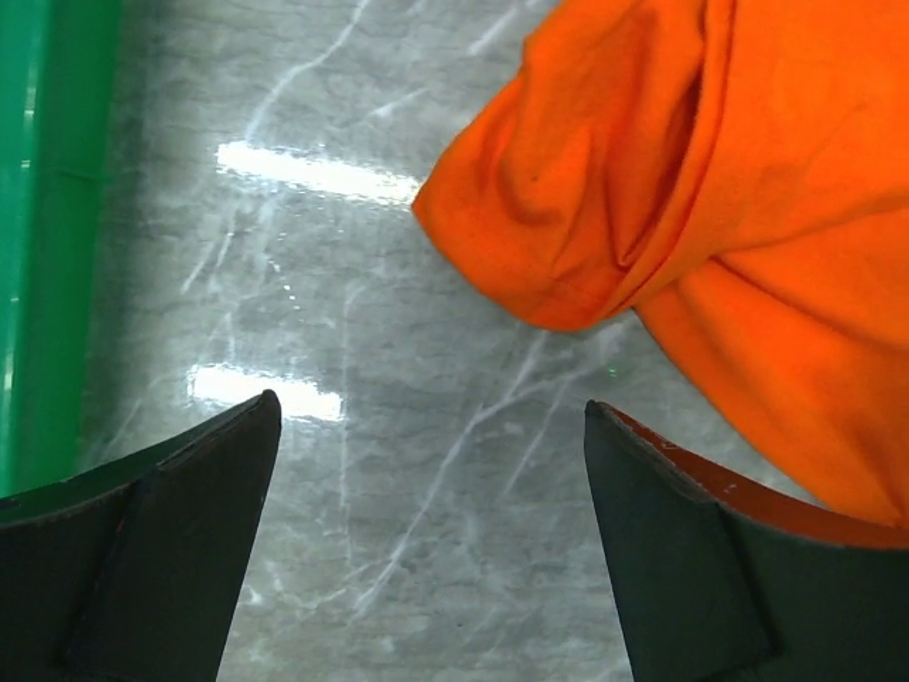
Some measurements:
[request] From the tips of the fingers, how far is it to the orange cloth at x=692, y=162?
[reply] 12.6 cm
